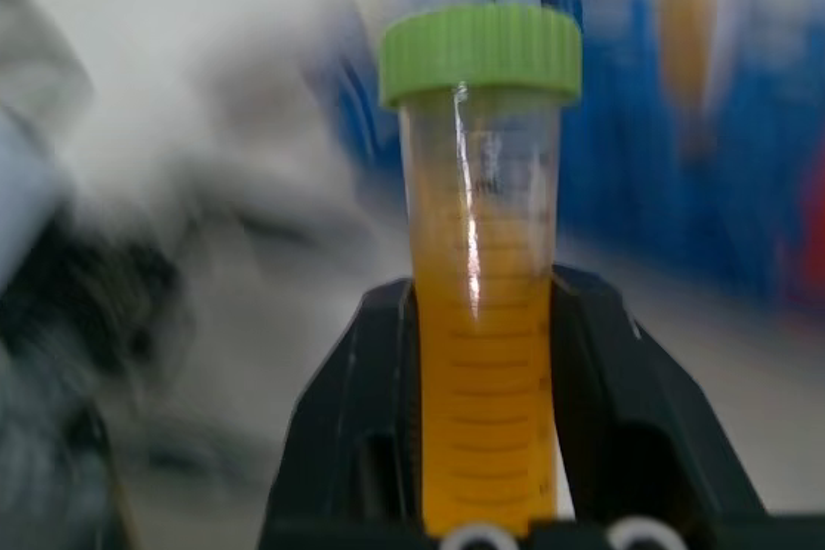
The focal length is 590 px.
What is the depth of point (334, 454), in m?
0.065
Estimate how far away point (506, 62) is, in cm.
8.3
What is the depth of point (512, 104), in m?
0.086
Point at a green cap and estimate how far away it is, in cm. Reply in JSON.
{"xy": [484, 43], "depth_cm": 8.2}
